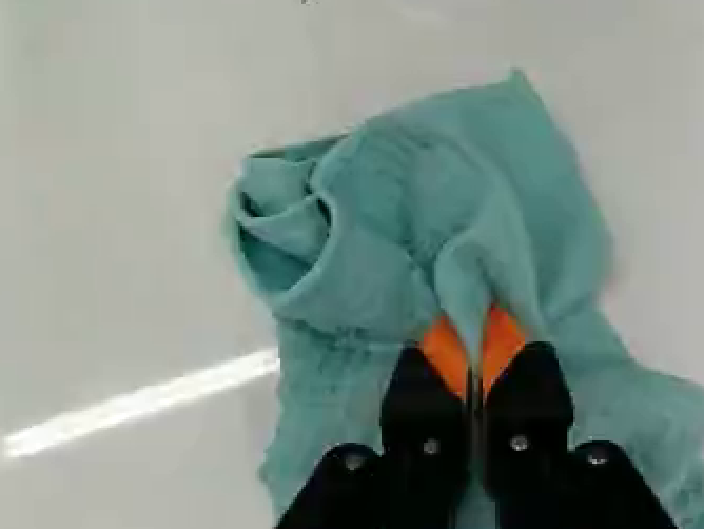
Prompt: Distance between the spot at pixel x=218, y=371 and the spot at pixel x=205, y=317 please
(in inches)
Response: 1.0 inches.

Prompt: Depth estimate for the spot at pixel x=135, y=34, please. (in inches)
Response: 11.6 inches.

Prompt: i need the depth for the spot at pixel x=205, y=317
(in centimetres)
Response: 24.5 centimetres.

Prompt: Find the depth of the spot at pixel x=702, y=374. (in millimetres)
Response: 188 millimetres.

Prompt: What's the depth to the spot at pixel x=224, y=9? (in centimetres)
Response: 29.0 centimetres.

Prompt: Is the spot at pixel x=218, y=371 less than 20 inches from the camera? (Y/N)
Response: Y.

